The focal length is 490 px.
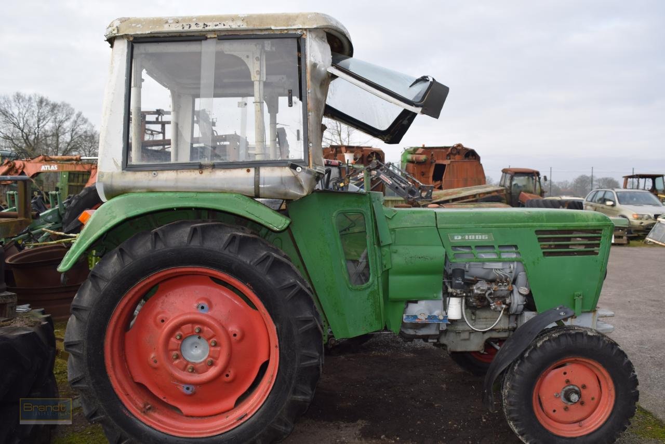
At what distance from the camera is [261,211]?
2.51 meters

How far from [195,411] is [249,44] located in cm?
201

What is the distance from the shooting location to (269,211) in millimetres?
2518

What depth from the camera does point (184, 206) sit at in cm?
249

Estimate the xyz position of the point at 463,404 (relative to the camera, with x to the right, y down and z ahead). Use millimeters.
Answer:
(934, 1307, 3469)

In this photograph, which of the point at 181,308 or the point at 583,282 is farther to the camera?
the point at 583,282

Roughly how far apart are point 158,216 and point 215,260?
0.55m

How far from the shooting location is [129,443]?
2475mm

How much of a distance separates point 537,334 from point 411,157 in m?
16.1

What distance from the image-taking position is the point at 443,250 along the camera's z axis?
3.07 meters

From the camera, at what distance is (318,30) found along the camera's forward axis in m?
2.61

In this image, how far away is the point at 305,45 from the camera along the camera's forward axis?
8.50 feet

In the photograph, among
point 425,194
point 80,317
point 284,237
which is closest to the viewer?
point 80,317

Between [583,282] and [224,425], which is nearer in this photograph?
[224,425]

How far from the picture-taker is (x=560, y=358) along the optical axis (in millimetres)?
2787

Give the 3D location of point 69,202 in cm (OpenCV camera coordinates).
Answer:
(-545, -40, 1008)

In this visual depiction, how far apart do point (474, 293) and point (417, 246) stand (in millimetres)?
472

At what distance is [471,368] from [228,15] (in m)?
3.15

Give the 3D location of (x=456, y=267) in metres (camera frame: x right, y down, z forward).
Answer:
(0.82, 0.30, 3.19)

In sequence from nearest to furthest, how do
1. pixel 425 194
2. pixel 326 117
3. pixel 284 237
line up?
pixel 284 237 → pixel 326 117 → pixel 425 194

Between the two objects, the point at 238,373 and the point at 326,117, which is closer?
the point at 238,373

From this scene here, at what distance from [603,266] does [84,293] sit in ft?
10.4

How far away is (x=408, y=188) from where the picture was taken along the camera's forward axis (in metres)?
12.8
